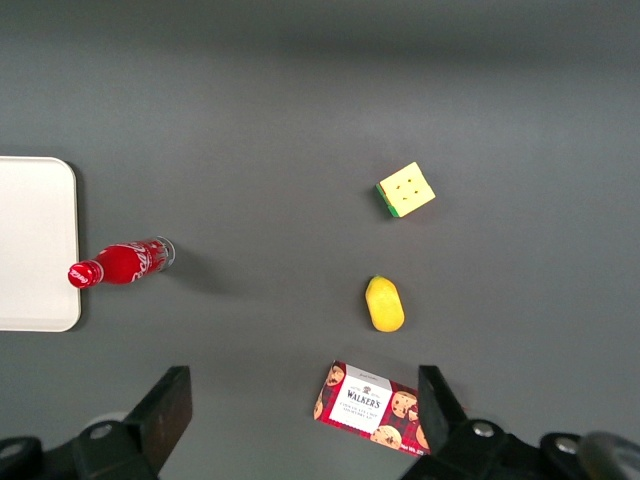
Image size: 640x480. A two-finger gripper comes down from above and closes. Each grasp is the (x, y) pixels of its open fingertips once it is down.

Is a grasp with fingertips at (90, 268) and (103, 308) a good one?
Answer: No

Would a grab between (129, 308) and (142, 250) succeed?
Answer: No

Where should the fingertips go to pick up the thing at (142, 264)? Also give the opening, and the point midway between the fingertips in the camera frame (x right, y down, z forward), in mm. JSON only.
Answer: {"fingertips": [[98, 248], [110, 289]], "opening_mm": 49, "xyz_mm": [-252, 33, 439]}

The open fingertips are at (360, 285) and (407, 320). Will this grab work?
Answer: Yes

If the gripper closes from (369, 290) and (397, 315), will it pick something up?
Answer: No

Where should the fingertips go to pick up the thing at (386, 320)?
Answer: [[361, 310], [403, 295]]

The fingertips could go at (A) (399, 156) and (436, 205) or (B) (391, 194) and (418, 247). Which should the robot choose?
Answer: A

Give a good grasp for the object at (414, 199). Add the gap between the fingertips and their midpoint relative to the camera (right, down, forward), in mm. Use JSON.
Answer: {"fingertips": [[388, 171], [416, 210]], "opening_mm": 69, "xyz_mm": [113, -71, 557]}

